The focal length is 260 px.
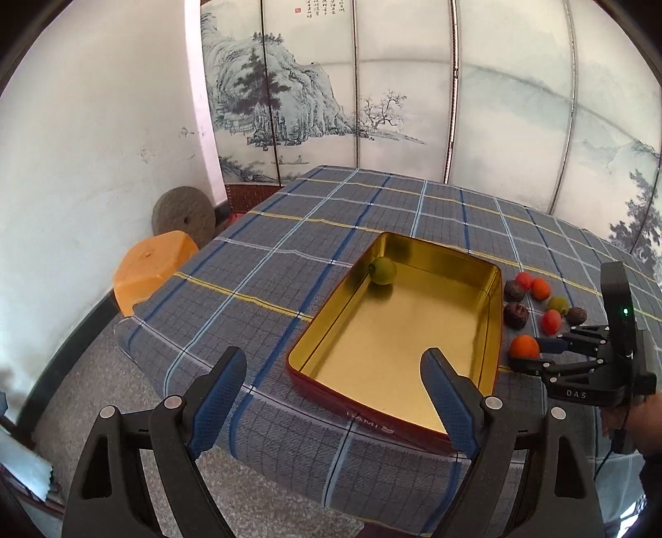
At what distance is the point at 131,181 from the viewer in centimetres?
103.8

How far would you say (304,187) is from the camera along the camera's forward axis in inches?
24.29

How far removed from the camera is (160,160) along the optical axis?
1.171 meters

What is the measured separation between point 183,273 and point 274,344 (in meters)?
0.224

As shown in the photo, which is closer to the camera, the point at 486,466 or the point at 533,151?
the point at 486,466

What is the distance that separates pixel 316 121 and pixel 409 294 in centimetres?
117.7

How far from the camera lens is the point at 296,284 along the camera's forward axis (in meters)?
0.344

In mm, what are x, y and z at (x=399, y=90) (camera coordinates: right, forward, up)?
(277, 813, 790)

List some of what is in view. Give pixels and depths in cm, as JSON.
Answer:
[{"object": "round millstone", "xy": [184, 213], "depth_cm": 137.4}, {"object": "plaid cloth", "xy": [290, 256], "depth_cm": 39.0}, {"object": "painted screen", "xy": [413, 103], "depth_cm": 81.0}, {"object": "orange stool", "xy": [153, 268], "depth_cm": 66.0}, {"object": "red toffee tin", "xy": [495, 331], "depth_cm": 22.3}]

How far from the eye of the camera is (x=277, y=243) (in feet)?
1.385

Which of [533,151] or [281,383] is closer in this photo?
[281,383]

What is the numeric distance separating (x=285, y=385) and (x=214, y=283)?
20.2 centimetres

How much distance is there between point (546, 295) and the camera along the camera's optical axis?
277 millimetres

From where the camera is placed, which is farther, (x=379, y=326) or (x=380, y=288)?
(x=380, y=288)

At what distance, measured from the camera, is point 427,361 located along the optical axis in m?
0.101

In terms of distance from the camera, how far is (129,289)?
2.062ft

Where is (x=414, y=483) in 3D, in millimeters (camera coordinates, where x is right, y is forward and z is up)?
(68, 152, -168)

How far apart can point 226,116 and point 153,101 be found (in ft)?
1.665
